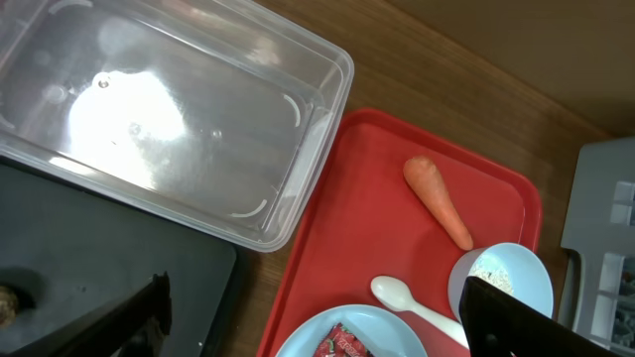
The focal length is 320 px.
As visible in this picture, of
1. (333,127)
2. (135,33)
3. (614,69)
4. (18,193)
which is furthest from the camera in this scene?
(614,69)

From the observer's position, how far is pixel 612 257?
1.249 feet

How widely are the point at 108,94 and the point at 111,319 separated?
1.066 feet

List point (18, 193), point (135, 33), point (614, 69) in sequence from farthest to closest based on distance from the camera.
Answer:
point (614, 69) > point (135, 33) > point (18, 193)

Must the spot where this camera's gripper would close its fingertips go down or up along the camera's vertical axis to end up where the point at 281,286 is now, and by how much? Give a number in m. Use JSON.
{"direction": "down", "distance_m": 0.075}

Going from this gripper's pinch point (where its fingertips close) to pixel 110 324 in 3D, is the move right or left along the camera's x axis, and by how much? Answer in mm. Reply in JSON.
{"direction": "left", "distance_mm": 44}

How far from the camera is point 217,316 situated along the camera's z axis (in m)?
0.320

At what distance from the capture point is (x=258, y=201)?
343 millimetres

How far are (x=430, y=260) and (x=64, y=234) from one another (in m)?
0.384

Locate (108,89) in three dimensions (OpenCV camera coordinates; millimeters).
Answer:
(-212, -91, 323)

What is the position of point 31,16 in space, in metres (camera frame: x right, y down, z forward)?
(-0.282, -0.161, 0.314)

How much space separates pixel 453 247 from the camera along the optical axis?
1.297ft

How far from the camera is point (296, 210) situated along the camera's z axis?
25.1 cm

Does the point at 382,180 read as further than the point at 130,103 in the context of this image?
Yes

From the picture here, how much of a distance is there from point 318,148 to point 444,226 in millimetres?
205

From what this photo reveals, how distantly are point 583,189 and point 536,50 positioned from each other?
20.3 cm

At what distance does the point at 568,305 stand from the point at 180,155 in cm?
51.4

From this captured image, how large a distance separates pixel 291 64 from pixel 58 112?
232 mm

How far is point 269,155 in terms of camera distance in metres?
0.353

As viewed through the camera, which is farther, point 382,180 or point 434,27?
point 434,27

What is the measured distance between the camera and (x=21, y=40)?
12.26 inches

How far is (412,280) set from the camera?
37.6cm

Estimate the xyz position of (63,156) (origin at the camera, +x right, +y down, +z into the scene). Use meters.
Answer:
(-0.246, -0.022, 0.307)

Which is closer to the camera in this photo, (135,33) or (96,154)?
(96,154)

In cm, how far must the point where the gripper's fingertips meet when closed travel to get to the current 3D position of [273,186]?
26.0

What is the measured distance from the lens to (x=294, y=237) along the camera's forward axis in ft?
1.154

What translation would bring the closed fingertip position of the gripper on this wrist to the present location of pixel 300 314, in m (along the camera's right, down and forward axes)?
(-0.018, 0.110, 0.245)
